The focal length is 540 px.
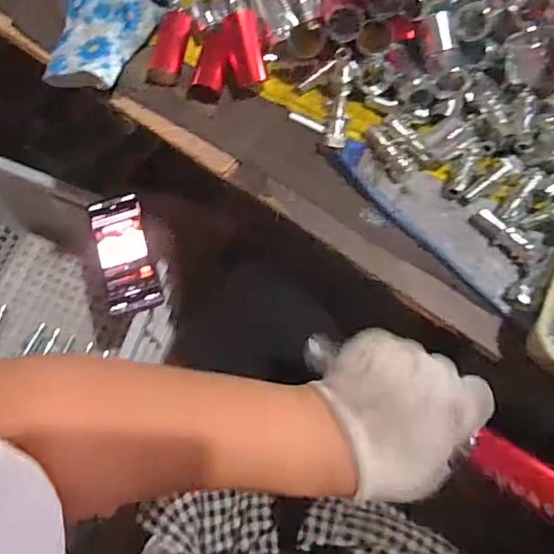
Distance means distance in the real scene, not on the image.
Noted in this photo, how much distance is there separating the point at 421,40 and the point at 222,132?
190 mm

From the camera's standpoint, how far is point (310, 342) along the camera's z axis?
0.427 m

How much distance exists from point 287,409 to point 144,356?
537mm

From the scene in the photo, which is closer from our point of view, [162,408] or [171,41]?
[162,408]

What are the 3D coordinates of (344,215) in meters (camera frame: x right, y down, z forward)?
(0.052, -0.054, 0.448)

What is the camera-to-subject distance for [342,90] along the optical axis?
46.7 centimetres

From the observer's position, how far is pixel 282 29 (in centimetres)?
44.4

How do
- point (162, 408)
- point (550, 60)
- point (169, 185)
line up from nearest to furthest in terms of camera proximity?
point (162, 408) < point (550, 60) < point (169, 185)

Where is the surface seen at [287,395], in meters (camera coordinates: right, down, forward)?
(0.003, 0.065, 0.340)

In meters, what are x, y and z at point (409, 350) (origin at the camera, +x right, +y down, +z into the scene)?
(0.082, 0.042, 0.377)

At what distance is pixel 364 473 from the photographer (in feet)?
1.124

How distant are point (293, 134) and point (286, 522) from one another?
31.0 centimetres

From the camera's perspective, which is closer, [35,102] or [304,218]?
[304,218]

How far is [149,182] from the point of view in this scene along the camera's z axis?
42.09 inches

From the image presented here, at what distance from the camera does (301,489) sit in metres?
0.340

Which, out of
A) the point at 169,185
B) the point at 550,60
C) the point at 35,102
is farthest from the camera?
the point at 169,185

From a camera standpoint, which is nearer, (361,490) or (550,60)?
(361,490)

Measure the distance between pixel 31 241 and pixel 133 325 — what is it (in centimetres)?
40.3

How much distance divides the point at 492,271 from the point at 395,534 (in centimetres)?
21.6

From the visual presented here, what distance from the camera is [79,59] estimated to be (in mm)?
431

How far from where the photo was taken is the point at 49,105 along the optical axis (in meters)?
0.897

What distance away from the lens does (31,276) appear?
95.2cm

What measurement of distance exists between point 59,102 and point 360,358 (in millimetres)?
787
